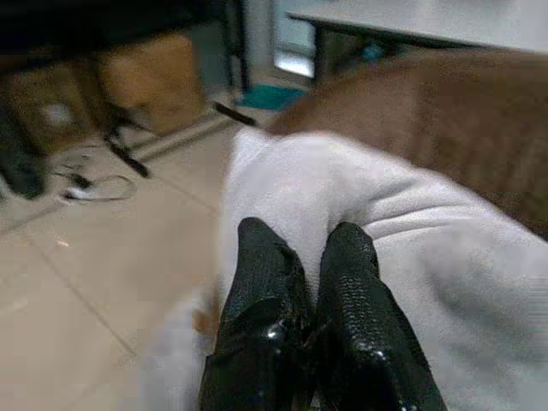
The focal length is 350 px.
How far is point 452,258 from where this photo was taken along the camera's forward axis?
8.2 cm

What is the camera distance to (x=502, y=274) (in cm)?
7.2

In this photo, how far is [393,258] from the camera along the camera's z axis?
9.6 cm

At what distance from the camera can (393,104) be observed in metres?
0.64

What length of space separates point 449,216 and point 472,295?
0.03 metres

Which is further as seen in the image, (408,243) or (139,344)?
(139,344)

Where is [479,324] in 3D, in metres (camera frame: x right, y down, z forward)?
(0.044, 0.026, 0.076)

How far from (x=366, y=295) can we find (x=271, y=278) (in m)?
0.02

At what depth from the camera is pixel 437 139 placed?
2.066 feet

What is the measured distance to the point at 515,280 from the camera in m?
0.07

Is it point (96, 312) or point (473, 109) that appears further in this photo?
point (96, 312)

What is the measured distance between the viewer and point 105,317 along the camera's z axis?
41.48 inches

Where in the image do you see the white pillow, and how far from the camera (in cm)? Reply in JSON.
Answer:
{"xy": [411, 232], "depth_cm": 10.2}

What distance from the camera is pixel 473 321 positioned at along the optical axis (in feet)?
0.25

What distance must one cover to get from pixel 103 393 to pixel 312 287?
103.9 centimetres

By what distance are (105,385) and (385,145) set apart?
35.51 inches

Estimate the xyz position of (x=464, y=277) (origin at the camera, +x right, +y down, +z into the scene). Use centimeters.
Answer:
(4.2, 1.7, 7.8)

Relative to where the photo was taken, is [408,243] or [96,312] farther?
[96,312]
